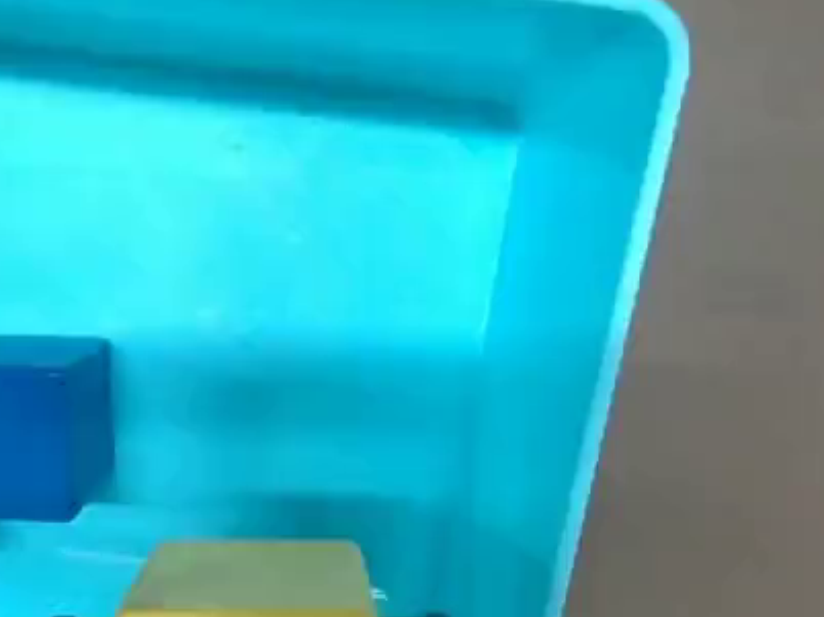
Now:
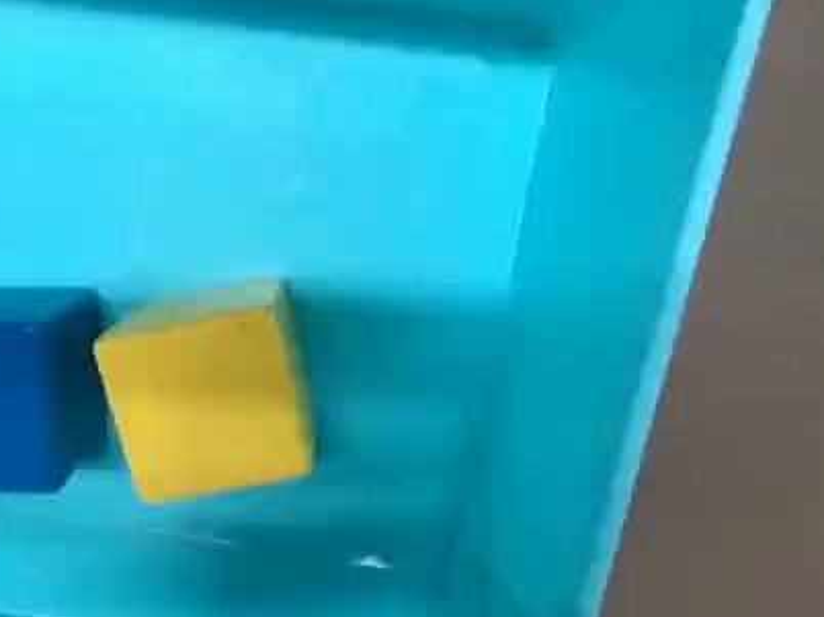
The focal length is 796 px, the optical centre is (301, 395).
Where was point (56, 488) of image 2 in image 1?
[69, 518]
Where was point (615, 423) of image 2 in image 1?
[569, 454]
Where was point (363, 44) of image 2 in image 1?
[352, 121]
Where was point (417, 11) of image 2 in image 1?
[399, 94]
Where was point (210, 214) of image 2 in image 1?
[215, 269]
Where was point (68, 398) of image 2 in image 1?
[87, 434]
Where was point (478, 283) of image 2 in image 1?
[457, 332]
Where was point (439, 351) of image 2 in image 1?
[422, 393]
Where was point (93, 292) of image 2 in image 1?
[106, 341]
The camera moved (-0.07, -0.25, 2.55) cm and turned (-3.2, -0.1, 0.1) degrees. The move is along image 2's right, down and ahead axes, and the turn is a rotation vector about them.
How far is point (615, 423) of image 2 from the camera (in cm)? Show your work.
In image 1: (569, 454)
Lens distortion: small
Without the rotation = (569, 454) rotated by (3.2, 0.1, -0.1) degrees = (570, 409)
Parallax in x = 570 - 615 = -45 px
Pixels from centre = 570 - 301 = 269 px
Depth = (focal length * move right - pixels from centre * move ahead) / parallax = (796 * (-0.07) - 269 * 2.55) / (-45) = (-55.72 - 685.95) / (-45) = -741.67 / (-45) = 16.5 cm
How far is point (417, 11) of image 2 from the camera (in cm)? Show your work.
In image 1: (399, 94)
Lens distortion: small
Without the rotation = (399, 94) rotated by (3.2, 0.1, -0.1) degrees = (402, 42)
Parallax in y = 42 - 11 = 31 px
Pixels from centre = 42 - 395 = -353 px
Depth = (focal length * move down - pixels from centre * move ahead) / parallax = (796 * (-0.25) - (-353) * 2.55) / 31 = (-199 - (-900.15)) / 31 = 701.15 / 31 = 22.6 cm
